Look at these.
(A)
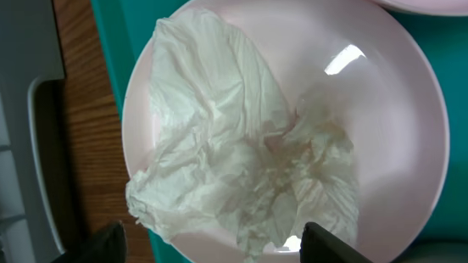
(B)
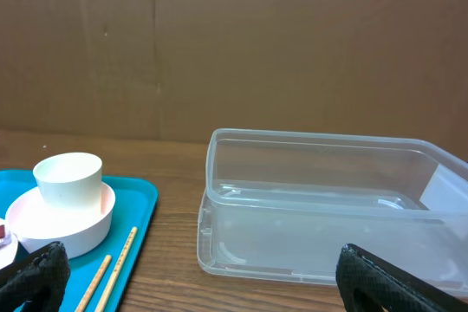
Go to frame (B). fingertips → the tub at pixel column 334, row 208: 21 centimeters
